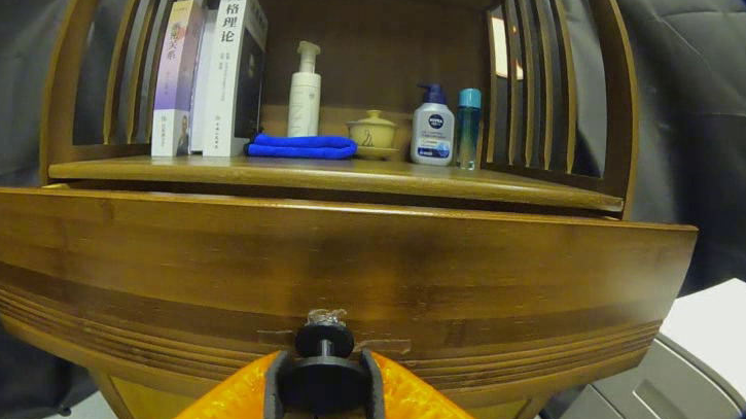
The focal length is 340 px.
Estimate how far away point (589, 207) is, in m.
0.23
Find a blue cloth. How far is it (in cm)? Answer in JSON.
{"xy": [322, 147], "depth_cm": 41.1}
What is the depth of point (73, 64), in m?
0.21
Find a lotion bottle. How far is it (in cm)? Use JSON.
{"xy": [305, 85], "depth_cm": 43.9}
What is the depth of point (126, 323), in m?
0.16
